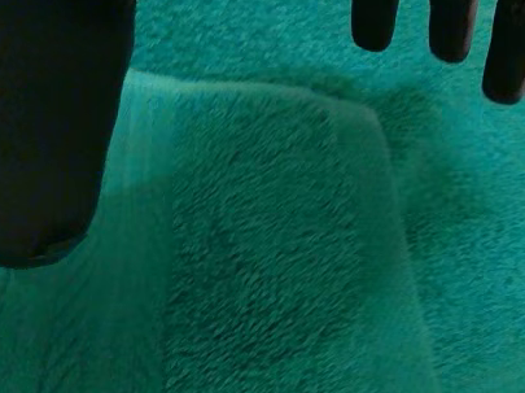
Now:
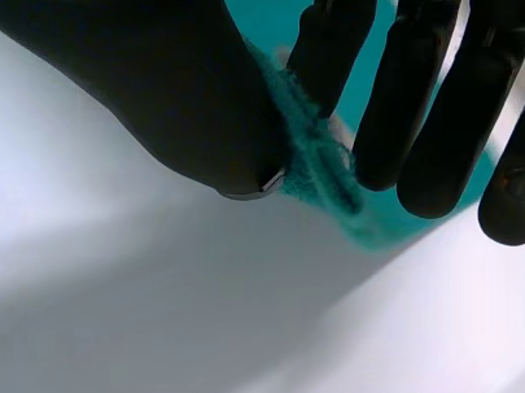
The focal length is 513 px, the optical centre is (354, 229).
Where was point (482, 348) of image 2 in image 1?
out of view
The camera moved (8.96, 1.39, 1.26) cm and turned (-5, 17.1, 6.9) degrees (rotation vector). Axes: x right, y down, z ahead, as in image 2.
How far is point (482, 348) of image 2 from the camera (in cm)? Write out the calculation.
In image 1: out of view, so can't triangulate
Depth: about 31.2 cm
